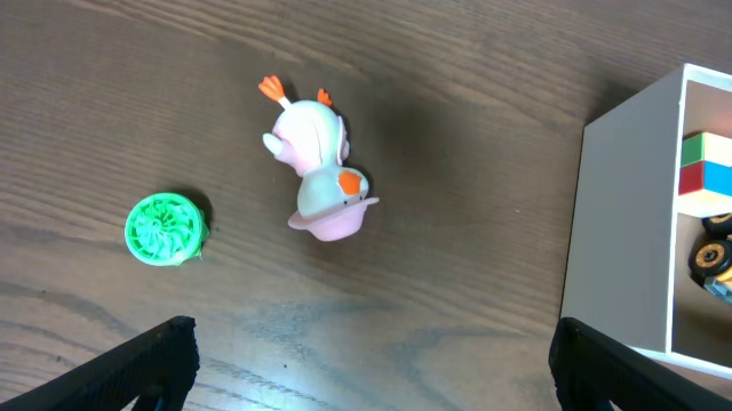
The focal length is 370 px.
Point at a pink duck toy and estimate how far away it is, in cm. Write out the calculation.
Location: (305, 143)
Edge pixels: (299, 101), (341, 238)
Size in the image = √((341 − 299)² + (238 − 101)²) = 143 px
Physical size ≈ 10.2 cm
Distance from the camera = focal length × physical size / size in the image = 370 × 10.2 / 143 = 26.4 cm
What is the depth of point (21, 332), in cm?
26.0
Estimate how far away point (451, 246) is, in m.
0.303
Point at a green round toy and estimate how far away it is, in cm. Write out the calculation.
Location: (166, 230)
Edge pixels: (166, 193), (166, 265)
Size in the image = 265 − 193 = 72 px
Physical size ≈ 5.1 cm
Distance from the camera = focal length × physical size / size in the image = 370 × 5.1 / 72 = 26.2 cm
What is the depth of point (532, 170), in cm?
32.4
